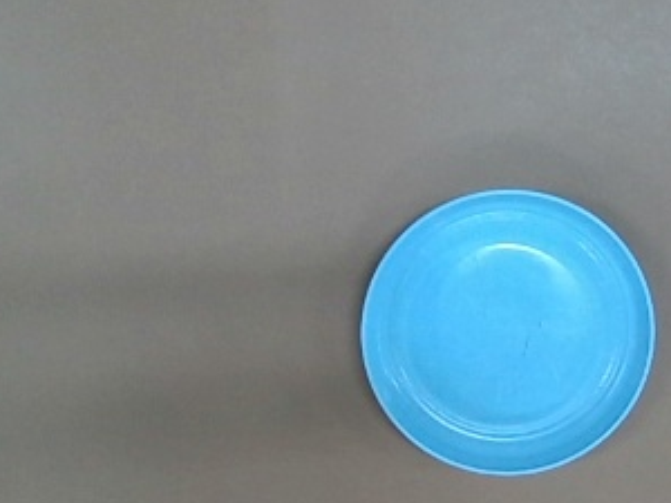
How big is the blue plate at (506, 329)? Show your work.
Real size ≈ 19.7 cm
Edge pixels: (363, 333), (654, 333)
Apparent size = 654 − 363 = 291 px
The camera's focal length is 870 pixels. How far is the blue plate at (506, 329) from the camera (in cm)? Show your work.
Depth = focal length × real size ÷ apparent size = 870 × 19.7 ÷ 291 = 58.9 cm
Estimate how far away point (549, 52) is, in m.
0.58
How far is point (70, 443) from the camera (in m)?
0.62
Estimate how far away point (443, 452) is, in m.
0.60
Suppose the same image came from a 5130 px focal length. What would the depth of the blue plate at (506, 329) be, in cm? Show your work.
Depth = focal length × real size ÷ apparent size = 5130 × 19.7 ÷ 291 = 347.3 cm
